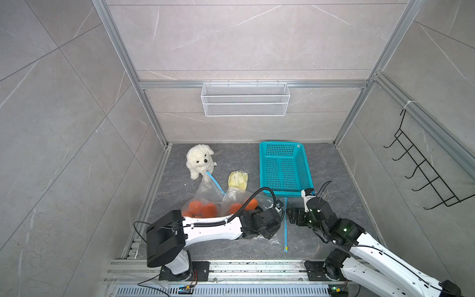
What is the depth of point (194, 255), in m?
0.80
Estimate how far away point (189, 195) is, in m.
0.99
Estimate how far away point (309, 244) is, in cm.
82.3
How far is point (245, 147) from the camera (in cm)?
120.8
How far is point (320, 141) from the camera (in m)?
1.26
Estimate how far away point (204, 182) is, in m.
1.00
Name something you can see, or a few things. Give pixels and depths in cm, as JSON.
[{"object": "white plush dog", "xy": [200, 160], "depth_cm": 91.6}]
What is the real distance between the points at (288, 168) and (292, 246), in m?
0.44
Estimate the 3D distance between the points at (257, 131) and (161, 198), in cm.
70.7
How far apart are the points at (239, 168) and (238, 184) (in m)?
0.15
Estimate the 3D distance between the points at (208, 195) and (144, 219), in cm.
33.7
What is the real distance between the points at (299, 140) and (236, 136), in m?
0.44
